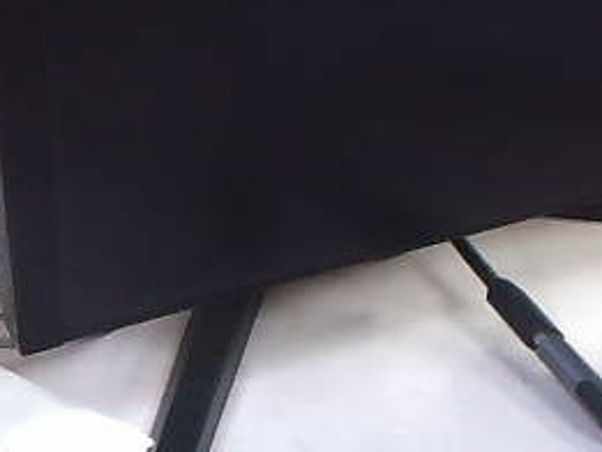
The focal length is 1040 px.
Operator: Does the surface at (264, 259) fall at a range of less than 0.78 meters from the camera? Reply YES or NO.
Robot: YES
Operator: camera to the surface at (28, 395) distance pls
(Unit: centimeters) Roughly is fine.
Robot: about 34 centimeters
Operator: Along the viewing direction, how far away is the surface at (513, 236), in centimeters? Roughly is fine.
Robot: about 47 centimeters
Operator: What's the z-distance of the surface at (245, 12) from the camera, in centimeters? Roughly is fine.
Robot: about 28 centimeters
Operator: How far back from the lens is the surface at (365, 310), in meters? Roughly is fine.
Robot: about 0.42 meters
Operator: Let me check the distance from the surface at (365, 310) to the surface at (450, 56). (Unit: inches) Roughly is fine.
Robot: about 5 inches
